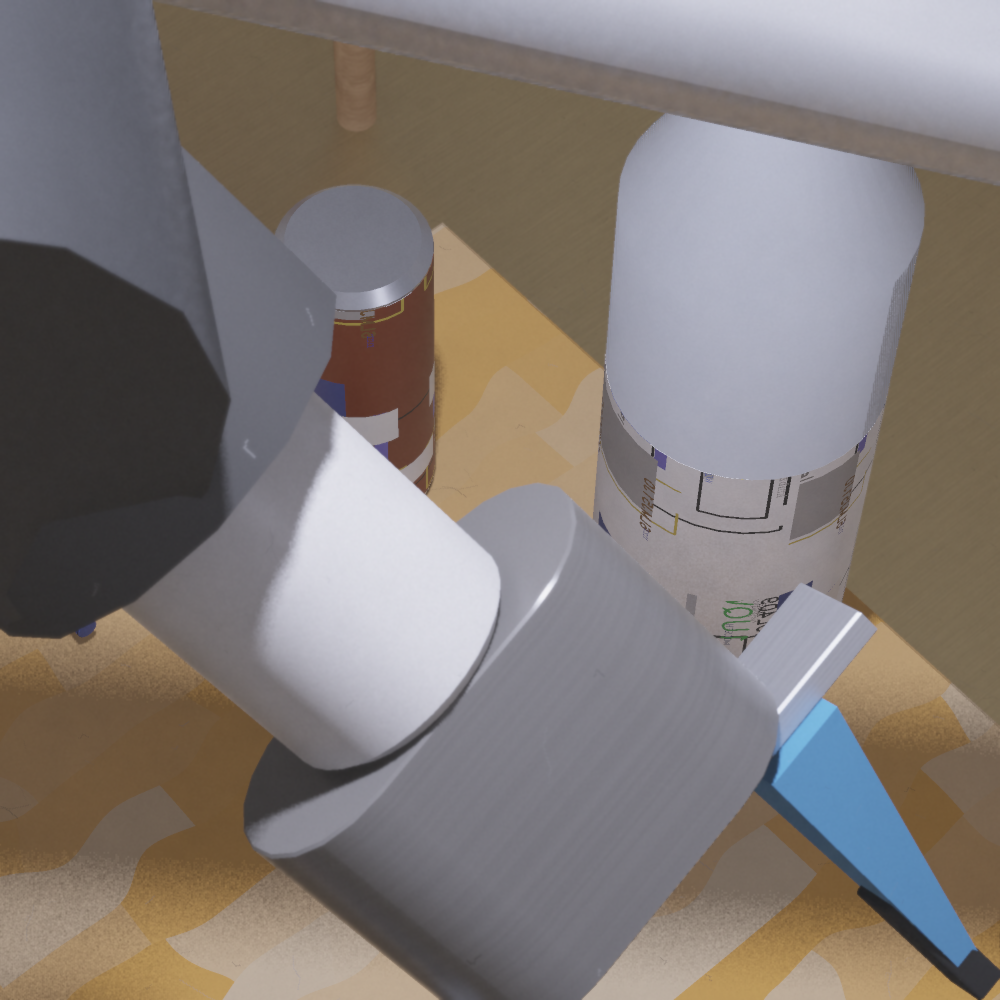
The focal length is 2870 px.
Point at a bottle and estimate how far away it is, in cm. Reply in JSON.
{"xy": [749, 362], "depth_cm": 81.5}
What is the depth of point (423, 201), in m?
1.97
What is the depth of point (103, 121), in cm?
41.0
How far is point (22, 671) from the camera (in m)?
1.00
